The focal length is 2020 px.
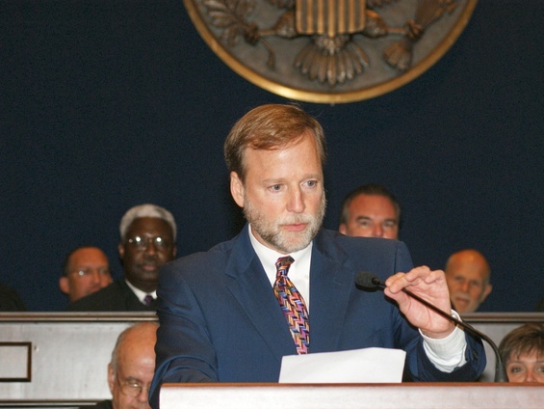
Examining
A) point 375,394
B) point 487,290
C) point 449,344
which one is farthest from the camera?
point 487,290

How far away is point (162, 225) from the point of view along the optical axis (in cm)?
1322

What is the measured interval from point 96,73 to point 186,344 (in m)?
10.5

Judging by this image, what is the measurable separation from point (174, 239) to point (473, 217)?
3058 mm

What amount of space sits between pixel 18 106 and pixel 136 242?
2.70 m

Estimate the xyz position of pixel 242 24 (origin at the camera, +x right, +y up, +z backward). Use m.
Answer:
(-0.22, 1.35, -15.24)

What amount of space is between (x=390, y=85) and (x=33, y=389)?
5.54 metres

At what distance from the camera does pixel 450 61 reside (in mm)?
15468

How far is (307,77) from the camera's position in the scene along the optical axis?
15290 millimetres

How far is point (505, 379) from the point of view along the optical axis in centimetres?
481

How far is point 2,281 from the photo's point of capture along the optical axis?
15.3m

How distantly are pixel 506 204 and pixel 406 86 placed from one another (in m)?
1.18

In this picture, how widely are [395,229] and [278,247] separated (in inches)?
262

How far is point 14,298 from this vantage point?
39.8 ft

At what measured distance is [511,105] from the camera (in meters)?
15.5

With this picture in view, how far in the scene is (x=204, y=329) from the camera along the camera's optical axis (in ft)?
17.1

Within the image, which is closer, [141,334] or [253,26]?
[141,334]

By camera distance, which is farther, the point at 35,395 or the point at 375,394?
the point at 35,395

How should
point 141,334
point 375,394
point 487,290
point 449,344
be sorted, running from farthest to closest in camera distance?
1. point 487,290
2. point 141,334
3. point 449,344
4. point 375,394

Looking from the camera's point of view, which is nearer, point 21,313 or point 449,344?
point 449,344

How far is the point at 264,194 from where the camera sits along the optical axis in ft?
17.1

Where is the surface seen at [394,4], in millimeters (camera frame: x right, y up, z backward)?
(918, 1499, -15184)

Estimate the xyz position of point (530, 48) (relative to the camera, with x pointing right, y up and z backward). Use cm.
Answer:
(197, 118, -1542)
